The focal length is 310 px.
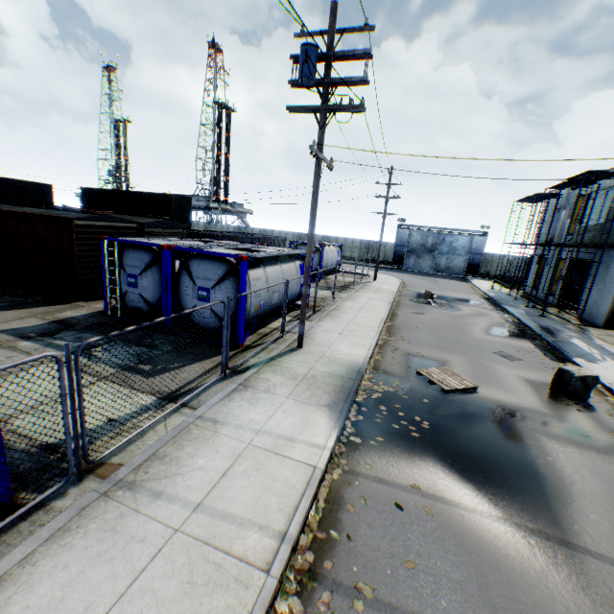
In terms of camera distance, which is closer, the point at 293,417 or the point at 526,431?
the point at 293,417

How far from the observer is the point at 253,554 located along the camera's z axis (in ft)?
12.7

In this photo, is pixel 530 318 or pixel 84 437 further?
pixel 530 318

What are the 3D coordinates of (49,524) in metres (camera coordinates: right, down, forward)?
(-3.33, 2.81, 3.97)

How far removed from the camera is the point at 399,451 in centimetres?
632

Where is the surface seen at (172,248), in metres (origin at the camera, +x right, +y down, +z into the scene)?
(-4.49, -1.93, 10.23)

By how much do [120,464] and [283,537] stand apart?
2922mm

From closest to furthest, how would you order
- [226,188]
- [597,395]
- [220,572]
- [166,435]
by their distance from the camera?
[220,572] → [166,435] → [597,395] → [226,188]

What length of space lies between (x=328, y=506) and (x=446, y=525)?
184 centimetres

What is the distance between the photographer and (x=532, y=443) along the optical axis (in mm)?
7027

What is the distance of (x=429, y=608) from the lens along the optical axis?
3.66 meters

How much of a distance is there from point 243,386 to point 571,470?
7.32 meters

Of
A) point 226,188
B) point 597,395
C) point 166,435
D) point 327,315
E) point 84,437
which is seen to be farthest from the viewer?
point 226,188

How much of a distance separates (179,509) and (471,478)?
5119 millimetres

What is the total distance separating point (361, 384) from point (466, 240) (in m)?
39.9

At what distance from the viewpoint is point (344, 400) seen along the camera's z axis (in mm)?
7641

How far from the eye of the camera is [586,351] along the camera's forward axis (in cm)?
1371

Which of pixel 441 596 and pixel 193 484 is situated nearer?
pixel 441 596

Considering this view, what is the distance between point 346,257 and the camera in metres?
47.3

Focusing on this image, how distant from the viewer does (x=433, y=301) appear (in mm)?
21844

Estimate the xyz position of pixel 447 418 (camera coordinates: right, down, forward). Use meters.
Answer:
(3.51, 2.79, 7.68)

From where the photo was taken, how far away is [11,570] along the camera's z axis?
3.44m

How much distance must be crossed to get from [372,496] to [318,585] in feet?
5.55
